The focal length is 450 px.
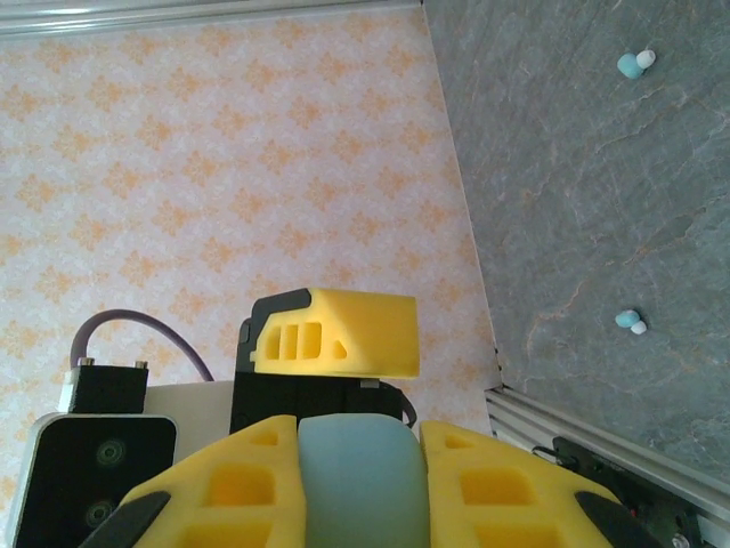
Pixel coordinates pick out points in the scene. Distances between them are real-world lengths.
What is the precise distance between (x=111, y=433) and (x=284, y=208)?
0.63 meters

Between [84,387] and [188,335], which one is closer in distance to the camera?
[84,387]

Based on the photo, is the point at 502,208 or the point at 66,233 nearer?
the point at 502,208

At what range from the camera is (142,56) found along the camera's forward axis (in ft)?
2.36

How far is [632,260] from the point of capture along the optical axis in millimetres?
396

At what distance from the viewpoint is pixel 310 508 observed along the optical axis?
0.07 meters

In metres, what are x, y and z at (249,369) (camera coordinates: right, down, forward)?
(-0.047, 0.039, 0.174)

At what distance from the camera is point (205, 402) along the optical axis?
17.7 centimetres

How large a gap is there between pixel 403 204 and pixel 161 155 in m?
0.41

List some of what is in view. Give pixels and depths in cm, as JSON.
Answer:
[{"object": "case", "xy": [359, 468], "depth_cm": 7.2}]

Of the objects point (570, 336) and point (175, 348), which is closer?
point (570, 336)

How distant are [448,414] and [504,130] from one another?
48.2 centimetres

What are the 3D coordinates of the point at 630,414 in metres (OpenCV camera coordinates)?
(0.258, 0.143, 0.437)

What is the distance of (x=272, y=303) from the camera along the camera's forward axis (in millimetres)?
156

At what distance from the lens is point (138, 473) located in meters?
0.15

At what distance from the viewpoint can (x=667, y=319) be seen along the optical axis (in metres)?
0.37

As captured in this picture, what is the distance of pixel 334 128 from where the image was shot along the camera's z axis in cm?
77.1

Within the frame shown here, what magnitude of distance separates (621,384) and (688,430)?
2.93 inches
